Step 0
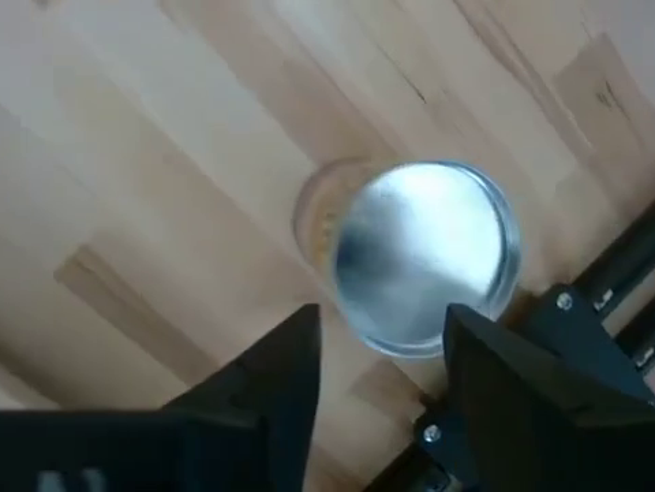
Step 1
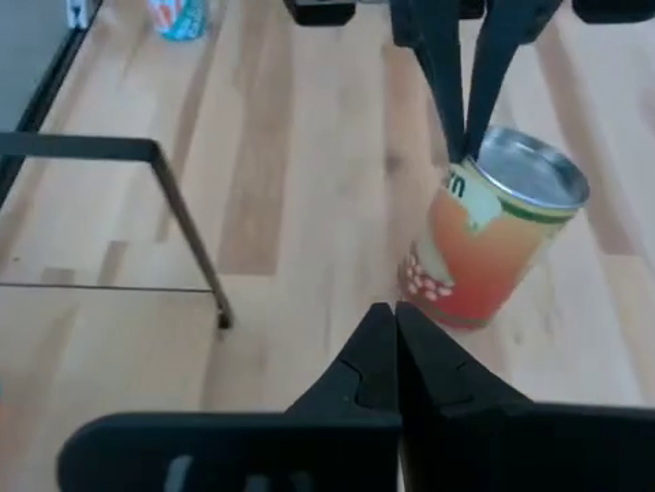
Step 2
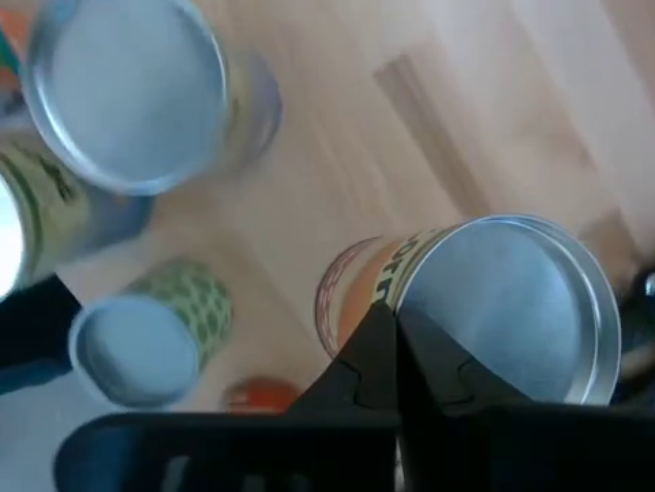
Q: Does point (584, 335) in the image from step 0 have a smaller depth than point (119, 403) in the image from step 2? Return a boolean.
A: false
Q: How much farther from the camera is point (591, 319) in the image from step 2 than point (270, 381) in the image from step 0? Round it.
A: 6 centimetres
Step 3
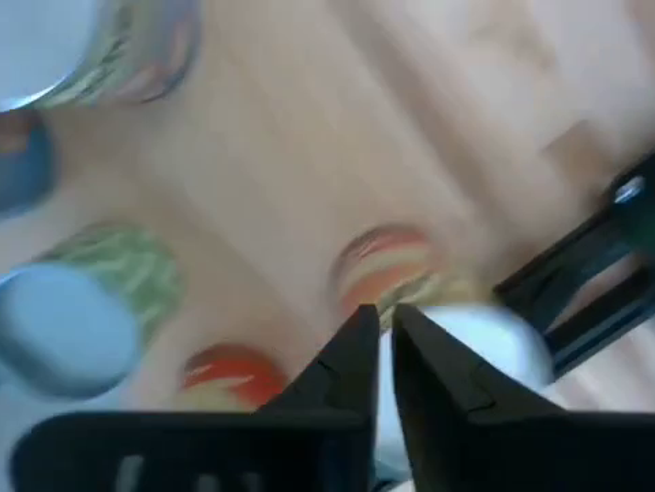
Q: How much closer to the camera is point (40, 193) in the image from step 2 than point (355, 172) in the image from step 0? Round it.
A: 7 centimetres
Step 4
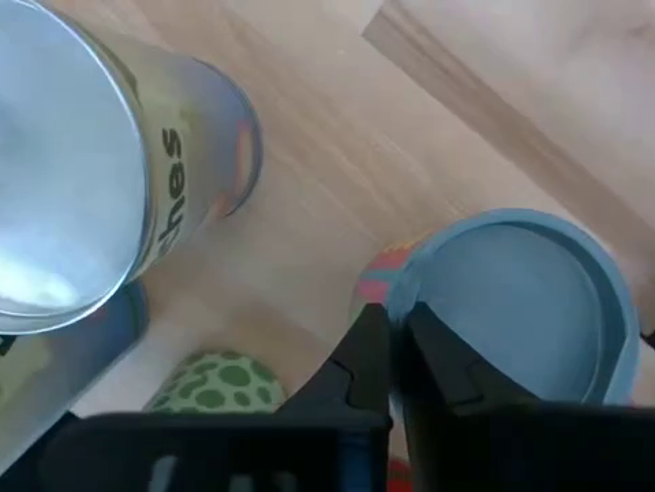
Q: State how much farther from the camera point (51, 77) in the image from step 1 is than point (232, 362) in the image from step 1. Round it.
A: 14 centimetres
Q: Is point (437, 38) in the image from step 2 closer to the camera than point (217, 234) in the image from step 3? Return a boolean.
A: false
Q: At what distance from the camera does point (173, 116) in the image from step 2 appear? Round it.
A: 14 centimetres
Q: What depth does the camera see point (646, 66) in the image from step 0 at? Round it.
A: 25 centimetres
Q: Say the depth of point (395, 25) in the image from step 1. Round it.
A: 22 centimetres
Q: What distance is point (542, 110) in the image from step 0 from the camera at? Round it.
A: 25 centimetres
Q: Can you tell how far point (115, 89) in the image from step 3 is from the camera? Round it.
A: 15 centimetres
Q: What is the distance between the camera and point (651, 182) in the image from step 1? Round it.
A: 39 centimetres
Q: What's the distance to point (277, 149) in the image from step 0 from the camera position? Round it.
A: 22 centimetres
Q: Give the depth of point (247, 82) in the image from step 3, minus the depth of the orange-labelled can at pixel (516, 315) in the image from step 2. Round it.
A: 8 centimetres
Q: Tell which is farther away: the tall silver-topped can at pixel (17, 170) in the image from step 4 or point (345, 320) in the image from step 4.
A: point (345, 320) in the image from step 4
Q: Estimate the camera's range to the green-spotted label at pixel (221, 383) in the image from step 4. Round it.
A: 18 centimetres
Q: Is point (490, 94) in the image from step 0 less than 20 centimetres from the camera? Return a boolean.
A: false
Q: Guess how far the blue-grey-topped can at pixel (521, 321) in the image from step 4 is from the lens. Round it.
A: 12 centimetres
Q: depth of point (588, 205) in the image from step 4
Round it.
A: 21 centimetres
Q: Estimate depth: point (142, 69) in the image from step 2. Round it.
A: 14 centimetres
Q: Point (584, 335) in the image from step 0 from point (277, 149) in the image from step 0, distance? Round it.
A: 20 centimetres
